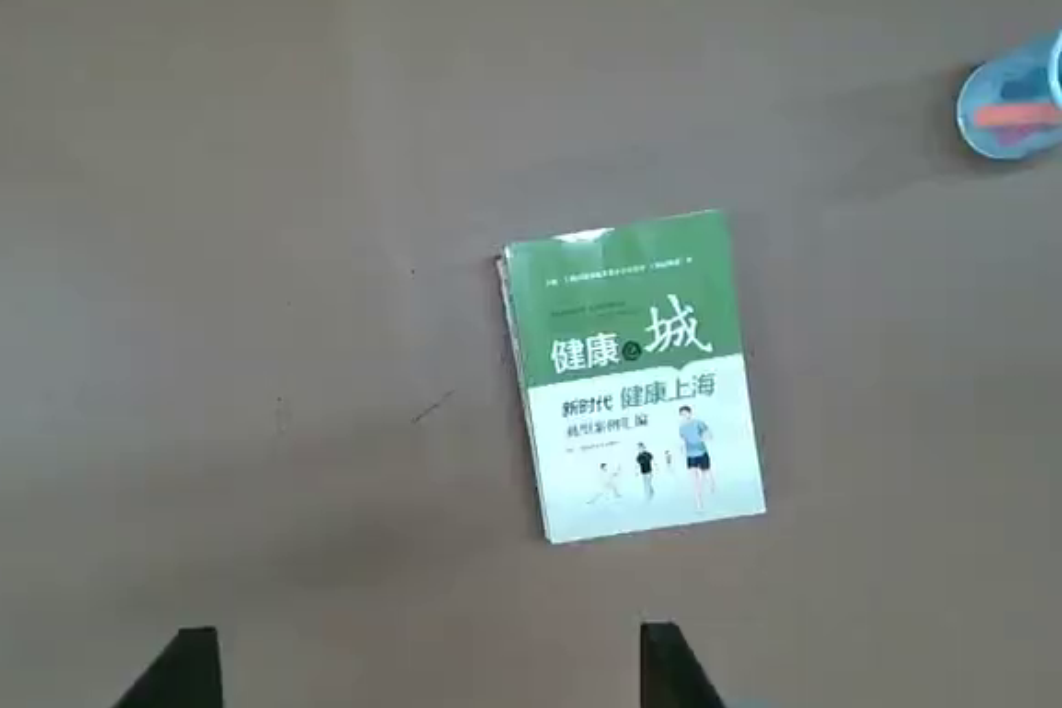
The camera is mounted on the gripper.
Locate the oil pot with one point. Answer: Not in this picture
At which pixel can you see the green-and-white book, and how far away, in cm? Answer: 630,372, 55.8 centimetres
